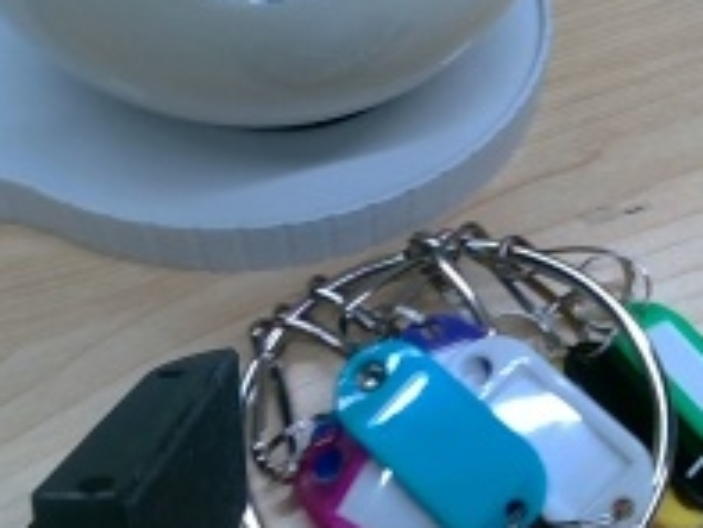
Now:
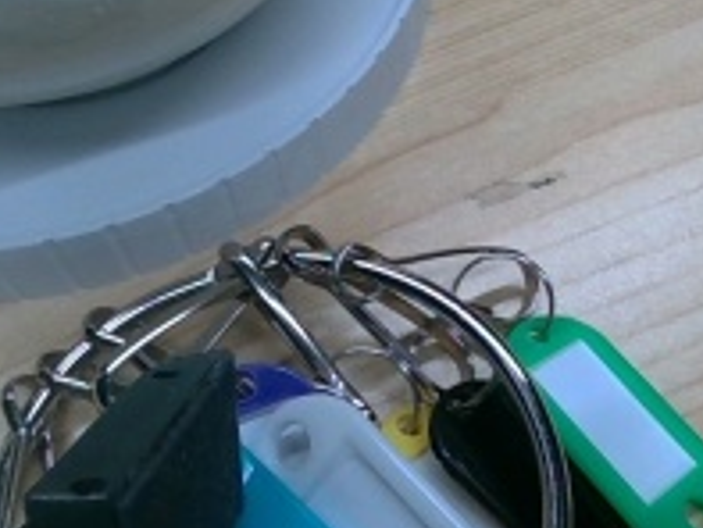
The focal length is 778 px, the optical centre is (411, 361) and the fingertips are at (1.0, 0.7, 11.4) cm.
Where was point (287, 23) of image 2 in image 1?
[454, 83]
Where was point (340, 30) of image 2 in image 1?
[489, 90]
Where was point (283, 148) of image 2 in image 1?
[451, 170]
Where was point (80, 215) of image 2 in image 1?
[306, 208]
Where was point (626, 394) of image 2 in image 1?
[702, 360]
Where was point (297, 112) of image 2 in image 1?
[460, 146]
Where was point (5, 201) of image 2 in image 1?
[251, 195]
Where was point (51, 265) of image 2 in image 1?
[279, 244]
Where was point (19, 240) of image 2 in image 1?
[264, 223]
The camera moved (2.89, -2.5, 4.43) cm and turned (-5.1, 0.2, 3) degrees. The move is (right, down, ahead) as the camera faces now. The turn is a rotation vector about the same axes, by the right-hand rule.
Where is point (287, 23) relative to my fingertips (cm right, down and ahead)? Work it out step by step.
Same point in image 1: (454, 83)
Lens distortion: small
With the camera's turn undone = (454, 83) rotated by (5.1, -0.2, -3) degrees = (436, 0)
Shift in x = 436 - 287 = 149 px
Pixels from centre = 436 - 411 = 25 px
Depth = (focal length * move right - pixels from centre * move ahead) / shift = (778 * 2.89 - 25 * 4.43) / 149 = (2248.42 - 110.75) / 149 = 2137.67 / 149 = 14.3 cm
Right of the camera = (x - centre x) * depth / focal length = (287 - 411) * 14.3 / 778 = -2.3 cm
Down from the camera = (y - centre y) * depth / focal length = (23 - 361) * 14.3 / 778 = -6.2 cm
Offset = (right, down, depth) - fingertips = (-2.3, -6.2, 14.3) - (1.0, 0.7, 11.4) = (-3.3, -6.9, 2.9) cm
Between the fingers? no
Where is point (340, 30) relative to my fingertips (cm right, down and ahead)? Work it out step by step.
Same point in image 1: (489, 90)
Lens distortion: small
With the camera's turn undone = (489, 90) rotated by (5.1, -0.2, -3) degrees = (472, 6)
Shift in x = 472 - 340 = 132 px
Pixels from centre = 472 - 411 = 61 px
Depth = (focal length * move right - pixels from centre * move ahead) / shift = (778 * 2.89 - 61 * 4.43) / 132 = (2248.42 - 270.23) / 132 = 1978.19 / 132 = 15.0 cm
Right of the camera = (x - centre x) * depth / focal length = (340 - 411) * 15.0 / 778 = -1.4 cm
Down from the camera = (y - centre y) * depth / focal length = (30 - 361) * 15.0 / 778 = -6.4 cm
Offset = (right, down, depth) - fingertips = (-1.4, -6.4, 15.0) - (1.0, 0.7, 11.4) = (-2.4, -7.1, 3.6) cm
Between the fingers? no
